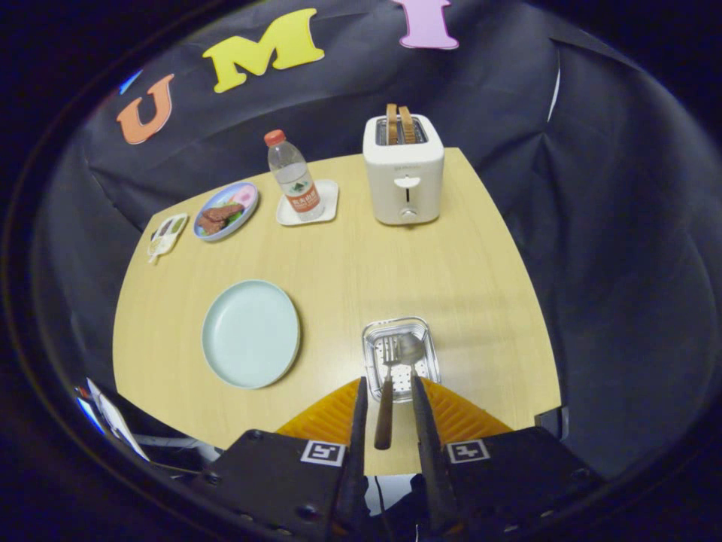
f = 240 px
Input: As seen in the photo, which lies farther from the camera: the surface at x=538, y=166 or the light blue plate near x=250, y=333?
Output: The surface at x=538, y=166
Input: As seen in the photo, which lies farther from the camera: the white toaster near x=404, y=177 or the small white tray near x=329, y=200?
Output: The small white tray
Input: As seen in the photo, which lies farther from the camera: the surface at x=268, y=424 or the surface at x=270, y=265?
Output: The surface at x=270, y=265
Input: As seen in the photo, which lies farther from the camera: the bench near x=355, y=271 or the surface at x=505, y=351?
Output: The bench near x=355, y=271
